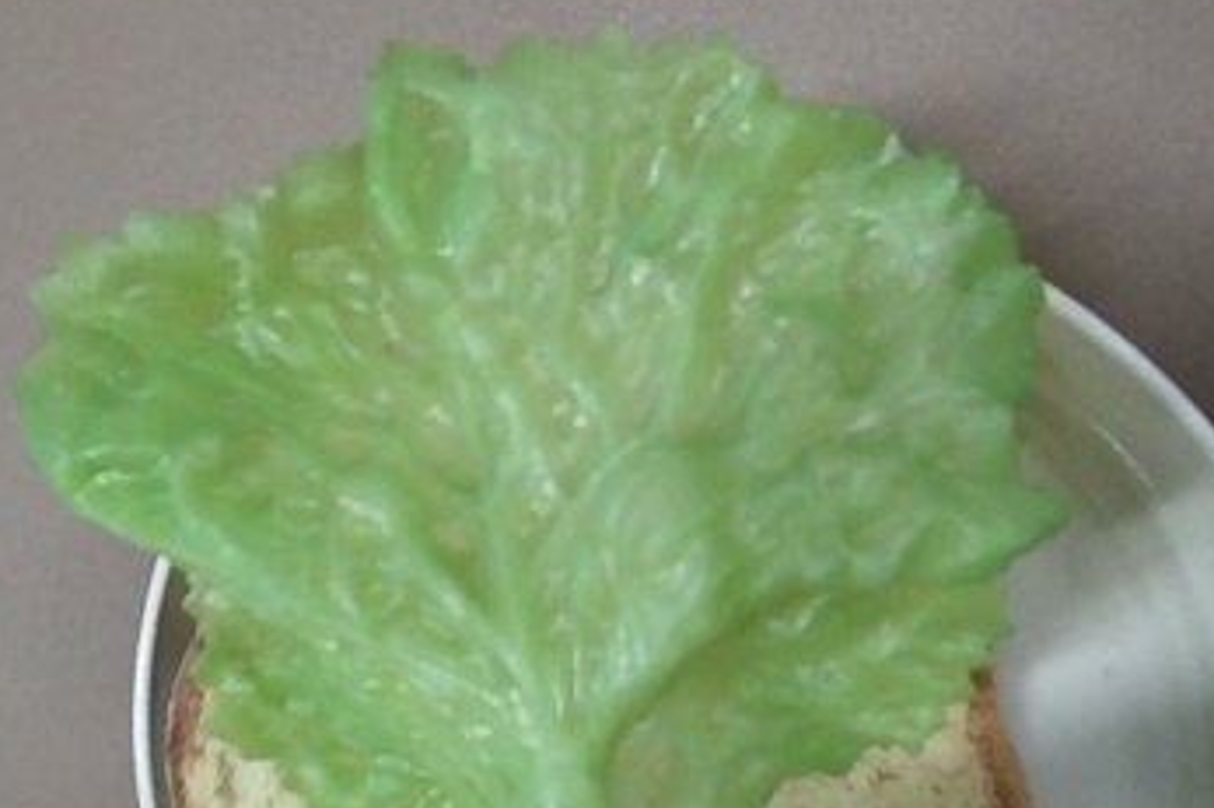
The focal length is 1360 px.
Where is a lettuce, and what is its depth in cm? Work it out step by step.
Location: (568, 435)
Opposite edges: (144, 217), (955, 702)
Size in pixels = √((955 − 144)² + (702 − 217)²) = 945 px
Actual size ≈ 10.6 cm
Distance from the camera = focal length × actual size ÷ size in pixels = 1360 × 10.6 ÷ 945 = 15.3 cm
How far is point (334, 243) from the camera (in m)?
0.143
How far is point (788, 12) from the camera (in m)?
0.220
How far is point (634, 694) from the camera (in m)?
0.143
